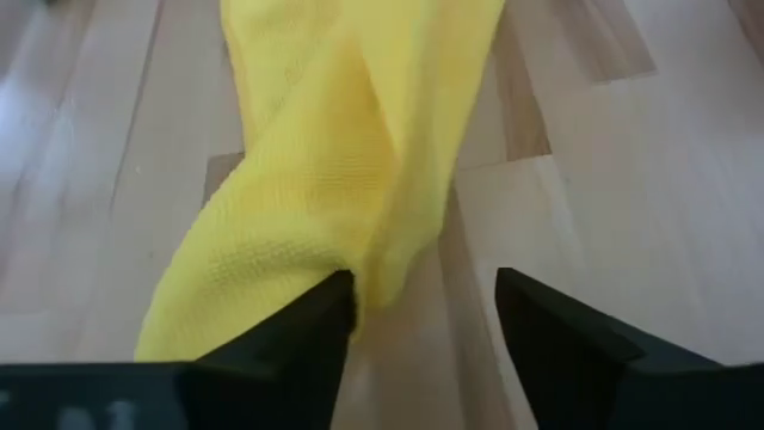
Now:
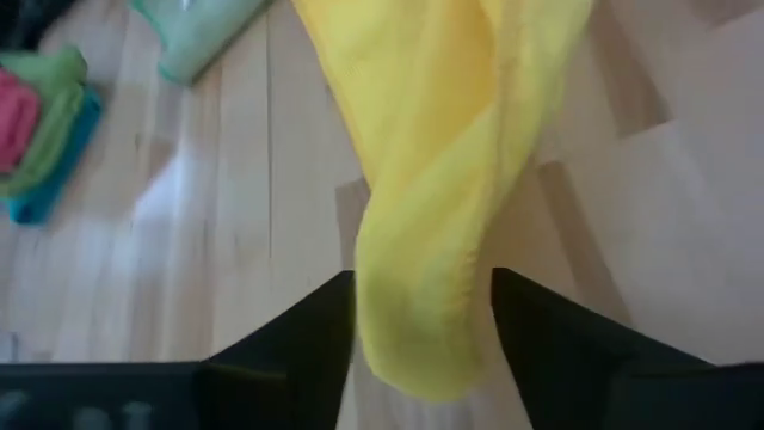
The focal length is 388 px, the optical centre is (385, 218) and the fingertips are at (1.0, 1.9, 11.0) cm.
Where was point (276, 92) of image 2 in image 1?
[161, 36]
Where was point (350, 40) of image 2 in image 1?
[261, 3]
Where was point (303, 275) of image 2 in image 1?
[145, 246]
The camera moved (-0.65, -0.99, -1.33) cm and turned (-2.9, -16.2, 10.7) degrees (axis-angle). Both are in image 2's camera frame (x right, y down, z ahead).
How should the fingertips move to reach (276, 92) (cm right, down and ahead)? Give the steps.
Same point in image 1: (161, 36)
Lens distortion: small
Without the rotation = (161, 36) rotated by (2.9, 16.2, -10.7) degrees = (259, 66)
Disparity in y = 66 - 92 = -26 px
Pixels from centre = 66 - 218 = -152 px
Depth = (focal length * move down - pixels from centre * move ahead) / disparity = (388 * (-0.99) - (-152) * (-1.33)) / (-26) = (-384.12 - 202.16) / (-26) = -586.28 / (-26) = 22.5 cm
Right of the camera = (x - centre x) * depth / focal length = (276 - 385) * 22.5 / 388 = -6.3 cm
Down from the camera = (y - centre y) * depth / focal length = (92 - 218) * 22.5 / 388 = -7.3 cm
Offset = (right, down, depth) - fingertips = (-6.3, -7.3, 22.5) - (1.0, 1.9, 11.0) = (-7.3, -9.2, 11.5) cm
Between the fingers? no
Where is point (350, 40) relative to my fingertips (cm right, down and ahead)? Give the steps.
Same point in image 1: (261, 3)
Lens distortion: small
Without the rotation = (261, 3) rotated by (2.9, 16.2, -10.7) degrees = (335, 7)
Disparity in y = 7 - 40 = -33 px
Pixels from centre = 7 - 218 = -211 px
Depth = (focal length * move down - pixels from centre * move ahead) / disparity = (388 * (-0.99) - (-211) * (-1.33)) / (-33) = (-384.12 - 280.63) / (-33) = -664.75 / (-33) = 20.1 cm
Right of the camera = (x - centre x) * depth / focal length = (350 - 385) * 20.1 / 388 = -1.8 cm
Down from the camera = (y - centre y) * depth / focal length = (40 - 218) * 20.1 / 388 = -9.2 cm
Offset = (right, down, depth) - fingertips = (-1.8, -9.2, 20.1) - (1.0, 1.9, 11.0) = (-2.8, -11.1, 9.1) cm
Between the fingers? no
